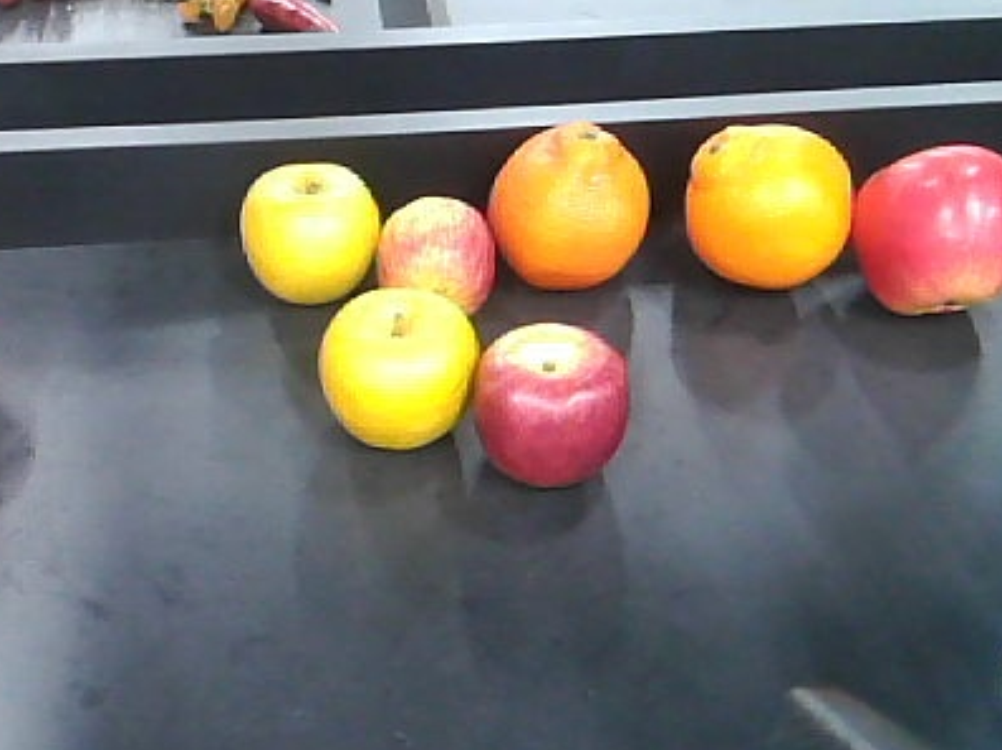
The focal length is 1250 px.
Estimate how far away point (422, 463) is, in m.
0.64
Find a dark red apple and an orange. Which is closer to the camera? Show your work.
Dark red apple: pixel (548, 382), depth ≈ 59.2 cm
Orange: pixel (571, 203), depth ≈ 69.3 cm
Depths: 59.2 < 69.3
Closer to the camera: dark red apple
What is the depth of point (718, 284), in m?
0.75
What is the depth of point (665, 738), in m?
0.53
